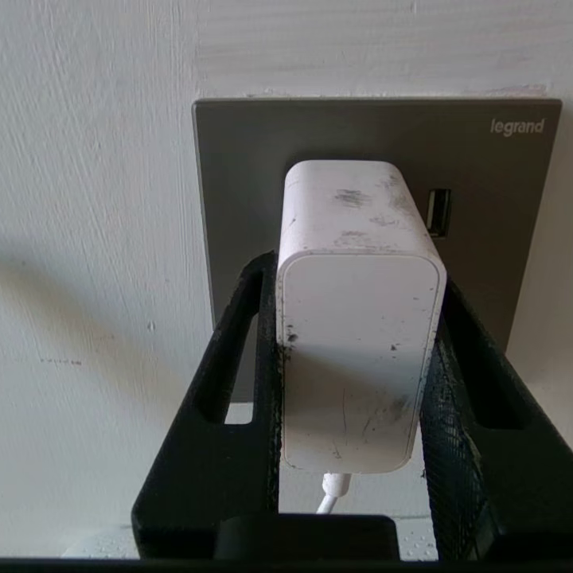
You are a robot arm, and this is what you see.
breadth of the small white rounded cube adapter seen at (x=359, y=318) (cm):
3
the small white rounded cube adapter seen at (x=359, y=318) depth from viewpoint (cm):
10
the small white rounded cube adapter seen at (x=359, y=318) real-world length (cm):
7
